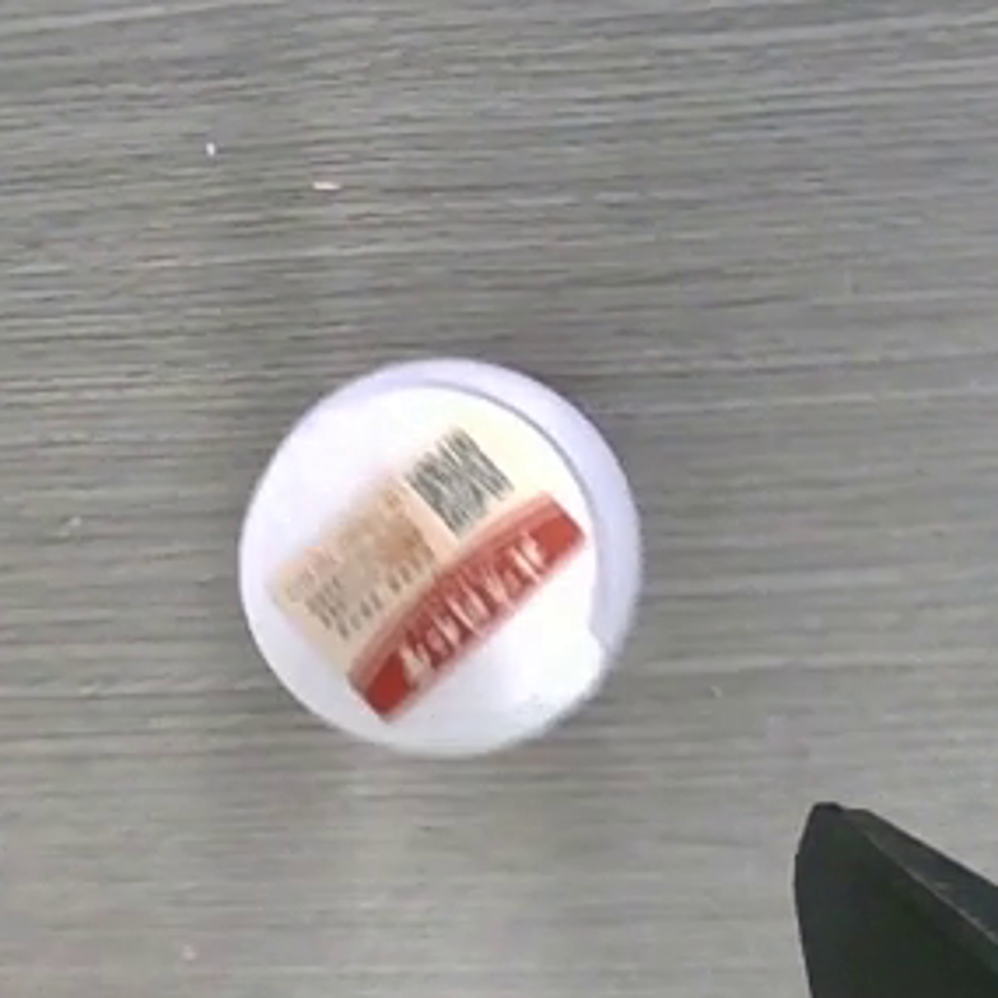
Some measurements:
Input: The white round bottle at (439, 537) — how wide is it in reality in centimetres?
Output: 4.4
